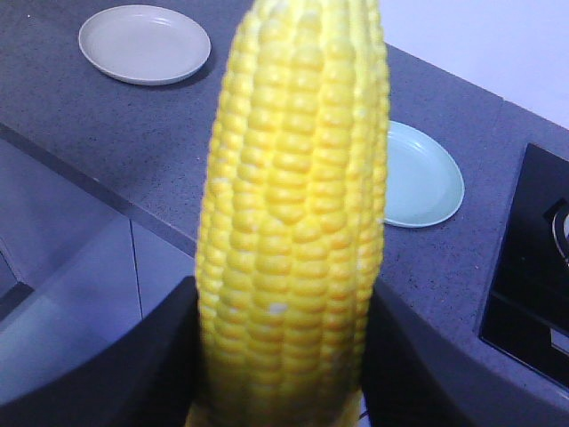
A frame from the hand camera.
Q1. depth from camera for the point at (90, 166)
I need it in millimetres.
A1. approx. 598 mm

Q2. the point at (549, 191) or the point at (490, 329) nearer to camera
A2. the point at (490, 329)

Q3. How far from the camera would you say the point at (405, 357) is? I need it in millimetres.
A3. approx. 83 mm

Q4. How far is the point at (364, 314) from me, looking through this camera? I need it in millimetres.
A4. approx. 103 mm

Q5. Which is closest to the camera between the point at (176, 233) and the point at (224, 324)?
A5. the point at (224, 324)

Q6. Distance, the point at (364, 314) to the point at (90, 166)? I need it in millimetres.
A6. approx. 577 mm

Q7. what's the real distance the point at (549, 191) to the point at (405, 357)
I need it in millimetres.
A7. approx. 758 mm

